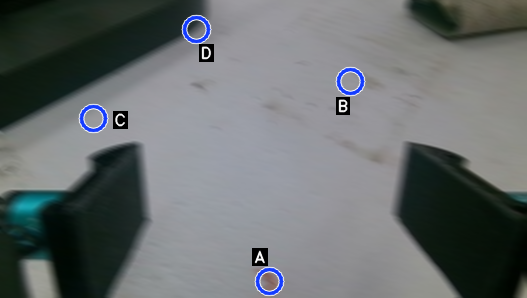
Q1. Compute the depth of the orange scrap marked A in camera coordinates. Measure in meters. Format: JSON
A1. {"result_m": 0.134}

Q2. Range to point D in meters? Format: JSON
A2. {"result_m": 0.288}

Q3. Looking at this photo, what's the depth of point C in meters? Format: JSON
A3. {"result_m": 0.196}

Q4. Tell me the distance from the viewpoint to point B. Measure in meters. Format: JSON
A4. {"result_m": 0.245}

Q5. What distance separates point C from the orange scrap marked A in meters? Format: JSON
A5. {"result_m": 0.138}

